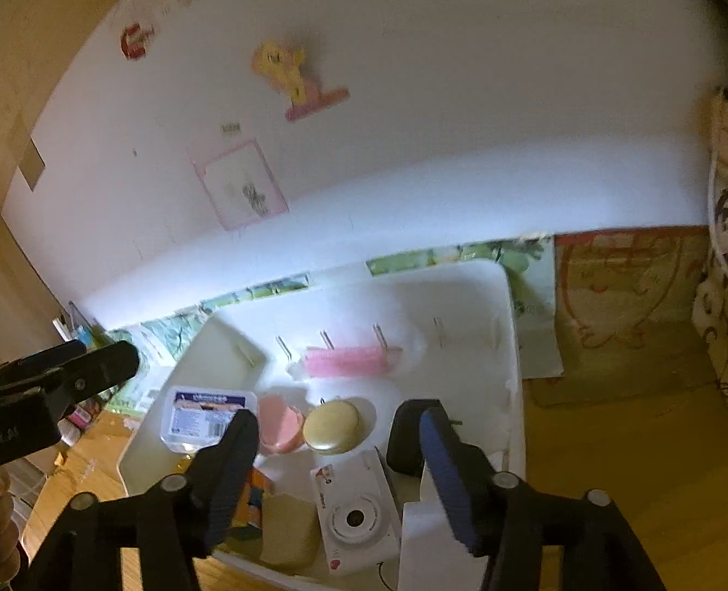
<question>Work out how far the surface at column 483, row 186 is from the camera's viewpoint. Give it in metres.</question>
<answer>0.22 metres</answer>
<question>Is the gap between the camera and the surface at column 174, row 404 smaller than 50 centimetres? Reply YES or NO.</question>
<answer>YES</answer>
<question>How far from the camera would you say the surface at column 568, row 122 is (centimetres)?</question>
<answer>17 centimetres</answer>
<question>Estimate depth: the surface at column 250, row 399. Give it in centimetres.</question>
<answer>28 centimetres</answer>
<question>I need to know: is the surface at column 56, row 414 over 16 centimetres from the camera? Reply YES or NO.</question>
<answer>NO</answer>
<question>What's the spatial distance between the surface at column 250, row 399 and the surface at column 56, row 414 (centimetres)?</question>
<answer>21 centimetres</answer>
